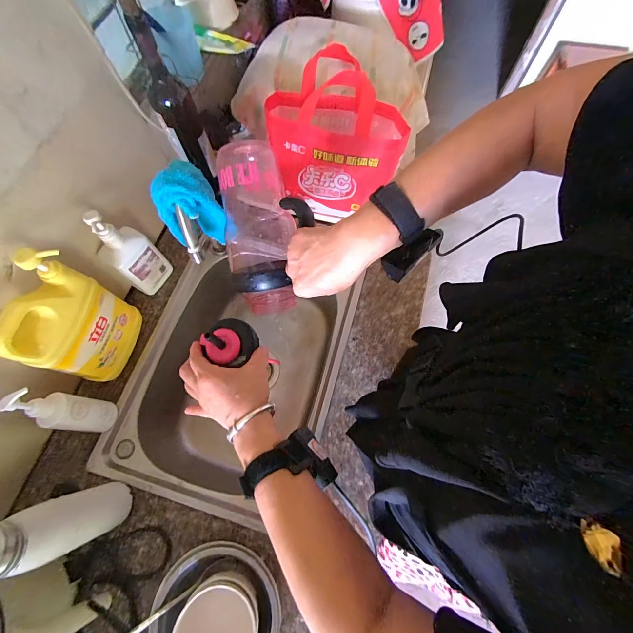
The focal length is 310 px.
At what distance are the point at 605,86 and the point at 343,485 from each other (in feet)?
1.851

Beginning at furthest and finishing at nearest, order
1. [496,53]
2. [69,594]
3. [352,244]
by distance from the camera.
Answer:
[496,53] > [69,594] > [352,244]

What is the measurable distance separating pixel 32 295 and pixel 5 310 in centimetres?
3.4

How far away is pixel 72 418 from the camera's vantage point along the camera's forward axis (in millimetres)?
474

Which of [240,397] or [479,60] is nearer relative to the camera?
[240,397]

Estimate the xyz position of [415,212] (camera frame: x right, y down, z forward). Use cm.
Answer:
(9.7, -10.2, 30.2)

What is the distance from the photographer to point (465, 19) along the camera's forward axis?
145.8cm

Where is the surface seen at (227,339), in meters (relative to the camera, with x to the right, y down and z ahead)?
(-0.110, 0.028, 0.381)

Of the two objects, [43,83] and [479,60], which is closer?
[43,83]

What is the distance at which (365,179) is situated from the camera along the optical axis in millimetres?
557

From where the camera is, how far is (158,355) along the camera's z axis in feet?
2.028

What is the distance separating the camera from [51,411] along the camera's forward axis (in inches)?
17.70

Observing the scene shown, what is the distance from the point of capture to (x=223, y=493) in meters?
0.533

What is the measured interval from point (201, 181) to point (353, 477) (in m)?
0.529

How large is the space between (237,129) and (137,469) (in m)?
0.734

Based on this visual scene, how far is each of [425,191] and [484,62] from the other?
5.827ft

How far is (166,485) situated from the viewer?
0.524 metres

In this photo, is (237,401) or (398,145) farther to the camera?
(398,145)

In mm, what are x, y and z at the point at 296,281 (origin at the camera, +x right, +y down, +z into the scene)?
(-22, -39, 346)

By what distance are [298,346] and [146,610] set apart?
0.538m

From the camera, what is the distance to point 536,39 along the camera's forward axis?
1.107m

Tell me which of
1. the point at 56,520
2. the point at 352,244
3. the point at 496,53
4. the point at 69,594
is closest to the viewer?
the point at 352,244

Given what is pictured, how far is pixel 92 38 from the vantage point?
0.414 meters
